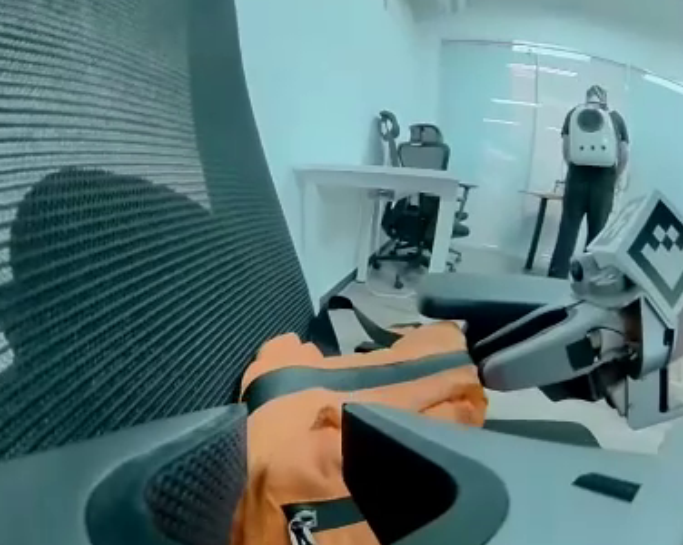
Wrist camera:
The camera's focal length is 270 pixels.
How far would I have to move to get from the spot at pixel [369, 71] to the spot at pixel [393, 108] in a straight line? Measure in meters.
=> The direct distance between the spot at pixel [369, 71] and the spot at pixel [393, 108] works out to 0.557 m.
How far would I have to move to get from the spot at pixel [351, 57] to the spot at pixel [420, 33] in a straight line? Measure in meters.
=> The direct distance between the spot at pixel [351, 57] and the spot at pixel [420, 33] works out to 2.227 m.
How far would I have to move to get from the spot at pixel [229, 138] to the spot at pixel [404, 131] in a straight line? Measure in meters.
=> The direct distance between the spot at pixel [229, 138] and the spot at pixel [404, 131] works out to 2.627 m.
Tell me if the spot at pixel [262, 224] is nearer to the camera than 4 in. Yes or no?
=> No.
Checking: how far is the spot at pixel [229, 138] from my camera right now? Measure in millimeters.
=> The camera is separated from the spot at pixel [229, 138] by 184 mm.
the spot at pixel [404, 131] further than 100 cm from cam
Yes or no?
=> Yes.
